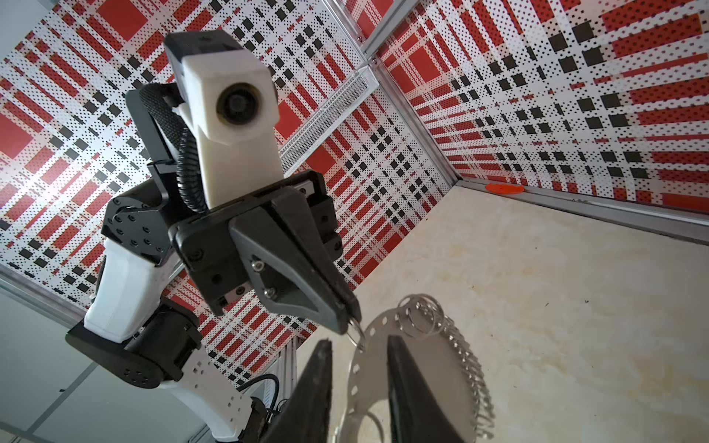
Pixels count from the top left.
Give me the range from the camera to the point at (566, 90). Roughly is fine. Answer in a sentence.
The point at (566, 90) lies at roughly 38 centimeters from the camera.
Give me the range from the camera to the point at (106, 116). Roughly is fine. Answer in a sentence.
The point at (106, 116) lies at roughly 60 centimeters from the camera.
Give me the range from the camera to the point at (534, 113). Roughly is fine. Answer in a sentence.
The point at (534, 113) lies at roughly 45 centimeters from the camera.
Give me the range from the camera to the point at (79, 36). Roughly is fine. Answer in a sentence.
The point at (79, 36) lies at roughly 56 centimeters from the camera.
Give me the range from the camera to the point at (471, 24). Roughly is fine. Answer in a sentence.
The point at (471, 24) lies at roughly 42 centimeters from the camera.
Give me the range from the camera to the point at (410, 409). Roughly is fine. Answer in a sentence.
The point at (410, 409) lies at roughly 6 centimeters from the camera.
